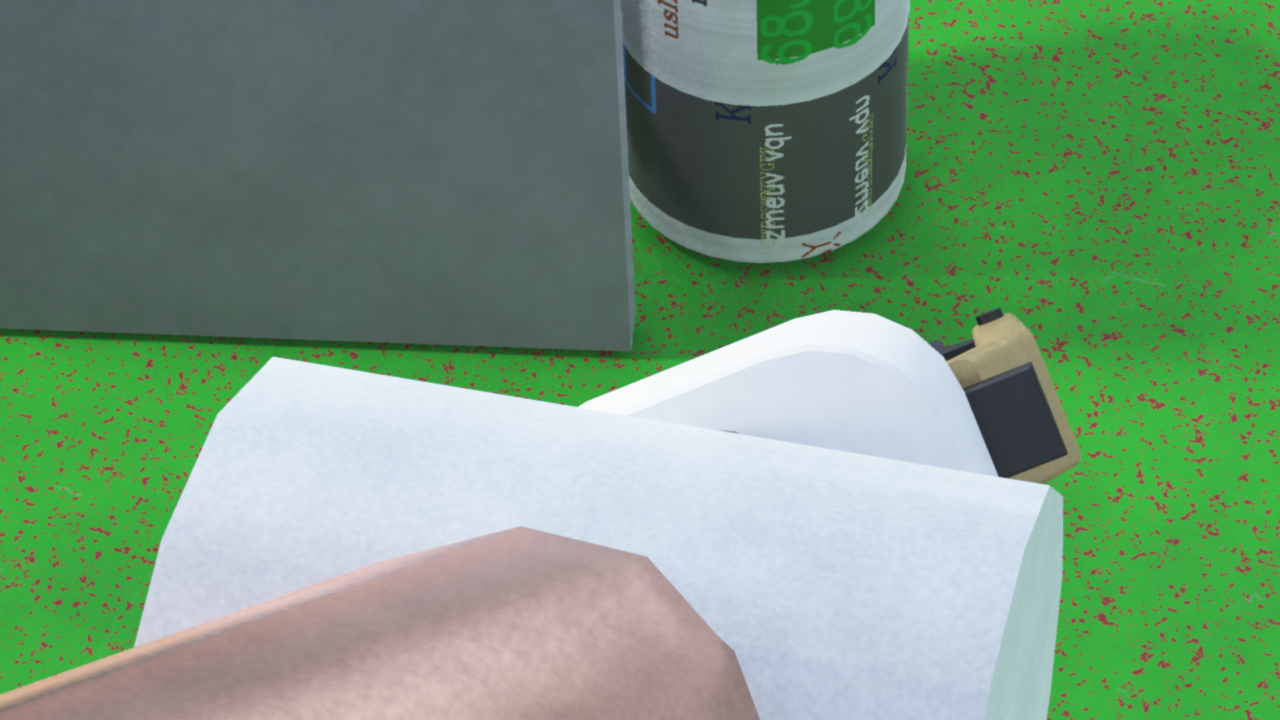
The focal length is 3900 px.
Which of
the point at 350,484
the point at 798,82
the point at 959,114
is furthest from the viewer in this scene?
the point at 959,114

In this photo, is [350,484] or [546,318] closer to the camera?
[350,484]

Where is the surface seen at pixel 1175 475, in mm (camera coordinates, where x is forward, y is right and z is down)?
(964, 132, 29)

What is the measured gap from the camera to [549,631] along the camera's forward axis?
13.39 inches

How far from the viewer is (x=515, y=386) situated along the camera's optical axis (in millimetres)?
993

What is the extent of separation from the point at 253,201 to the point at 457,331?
65mm

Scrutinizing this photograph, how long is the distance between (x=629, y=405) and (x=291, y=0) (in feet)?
1.305

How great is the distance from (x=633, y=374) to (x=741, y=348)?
42.6 centimetres

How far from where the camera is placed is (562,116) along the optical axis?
939 millimetres

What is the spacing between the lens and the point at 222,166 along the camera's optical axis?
961mm

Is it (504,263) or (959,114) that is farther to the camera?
(959,114)

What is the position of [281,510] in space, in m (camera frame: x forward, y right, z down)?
(0.380, -0.035, 0.015)

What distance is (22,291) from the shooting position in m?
0.998

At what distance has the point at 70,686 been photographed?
0.944 ft

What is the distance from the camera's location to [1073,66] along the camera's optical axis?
1.070 meters

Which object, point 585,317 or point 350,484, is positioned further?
point 585,317

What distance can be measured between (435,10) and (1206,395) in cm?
22.1

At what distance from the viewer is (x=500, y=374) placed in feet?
3.267

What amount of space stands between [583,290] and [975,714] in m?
0.623

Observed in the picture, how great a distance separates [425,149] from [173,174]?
65mm

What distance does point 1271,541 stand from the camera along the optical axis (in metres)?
0.948

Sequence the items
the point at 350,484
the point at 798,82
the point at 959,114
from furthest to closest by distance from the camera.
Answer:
the point at 959,114 → the point at 798,82 → the point at 350,484

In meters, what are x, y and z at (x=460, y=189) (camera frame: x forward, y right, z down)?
(0.959, -0.044, -0.042)
